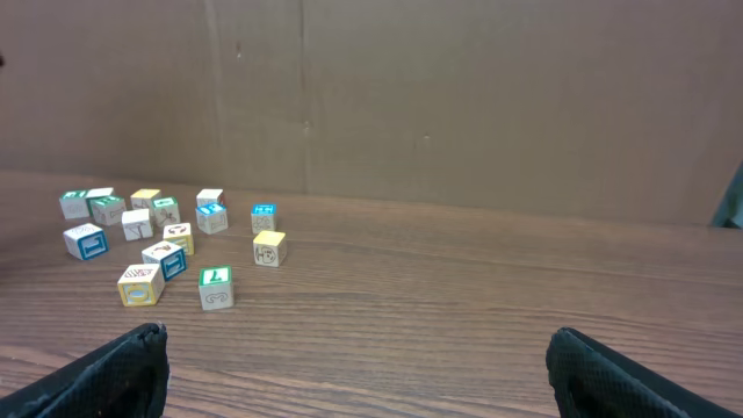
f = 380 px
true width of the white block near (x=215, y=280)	3.1 cm
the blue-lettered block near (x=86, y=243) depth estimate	43.7 cm
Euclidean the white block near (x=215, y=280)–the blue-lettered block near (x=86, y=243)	19.4 cm
